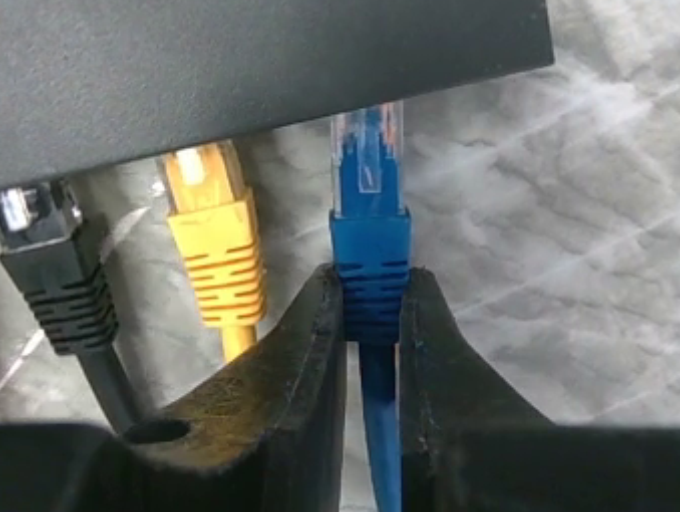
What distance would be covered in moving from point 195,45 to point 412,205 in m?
0.054

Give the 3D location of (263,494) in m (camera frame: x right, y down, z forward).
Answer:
(-0.004, 0.013, 0.047)

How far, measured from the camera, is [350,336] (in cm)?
10.8

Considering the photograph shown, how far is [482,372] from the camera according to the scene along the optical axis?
0.093m

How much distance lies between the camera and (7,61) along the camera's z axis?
11.1 cm

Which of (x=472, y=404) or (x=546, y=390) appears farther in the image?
(x=546, y=390)

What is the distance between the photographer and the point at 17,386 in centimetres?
16.1

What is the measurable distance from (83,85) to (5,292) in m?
0.057

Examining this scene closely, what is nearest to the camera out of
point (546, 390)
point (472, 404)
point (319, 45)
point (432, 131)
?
point (472, 404)

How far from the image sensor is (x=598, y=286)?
0.154m

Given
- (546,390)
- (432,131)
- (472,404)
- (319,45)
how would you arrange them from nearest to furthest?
(472,404) < (319,45) < (432,131) < (546,390)

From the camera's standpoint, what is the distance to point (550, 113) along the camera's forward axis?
14.1 centimetres

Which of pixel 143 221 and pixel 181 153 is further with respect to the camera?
pixel 143 221

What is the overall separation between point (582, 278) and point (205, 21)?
0.088m

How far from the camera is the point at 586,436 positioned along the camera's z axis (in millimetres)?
34

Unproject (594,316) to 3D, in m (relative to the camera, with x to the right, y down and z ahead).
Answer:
(0.051, 0.012, 0.157)

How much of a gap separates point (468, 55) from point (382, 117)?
0.057 feet

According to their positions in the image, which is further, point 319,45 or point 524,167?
point 524,167

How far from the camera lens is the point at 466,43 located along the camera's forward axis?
11.1 centimetres

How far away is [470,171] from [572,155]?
19 millimetres

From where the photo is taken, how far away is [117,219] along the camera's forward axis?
0.148 m

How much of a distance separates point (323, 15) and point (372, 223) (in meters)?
0.034

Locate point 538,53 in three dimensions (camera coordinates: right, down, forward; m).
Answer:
(0.029, -0.030, 0.113)
